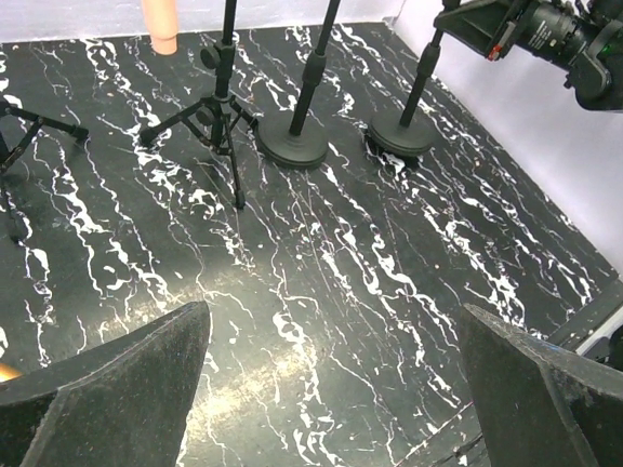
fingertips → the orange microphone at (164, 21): 16.3 inches
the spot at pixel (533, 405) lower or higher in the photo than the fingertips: lower
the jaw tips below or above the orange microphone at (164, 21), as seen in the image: below
